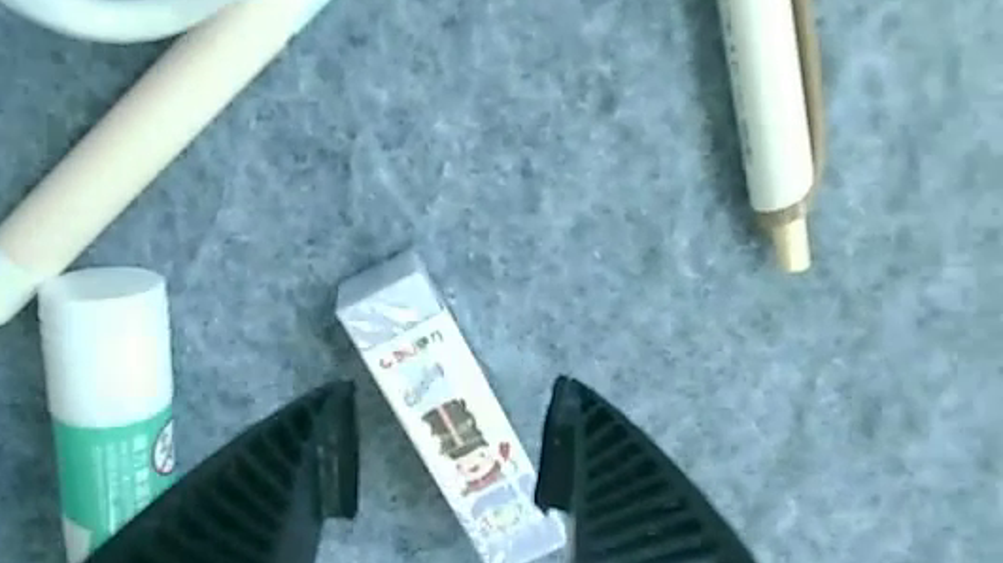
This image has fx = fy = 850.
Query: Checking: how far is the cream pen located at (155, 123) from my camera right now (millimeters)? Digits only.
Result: 133
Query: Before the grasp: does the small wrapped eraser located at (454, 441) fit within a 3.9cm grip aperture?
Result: yes
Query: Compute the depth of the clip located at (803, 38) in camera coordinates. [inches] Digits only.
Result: 5.6
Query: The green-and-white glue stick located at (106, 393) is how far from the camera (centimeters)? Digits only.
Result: 13.6
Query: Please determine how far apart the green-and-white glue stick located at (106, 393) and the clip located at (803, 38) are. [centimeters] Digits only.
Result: 12.8
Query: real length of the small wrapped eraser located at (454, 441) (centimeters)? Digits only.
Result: 6.1
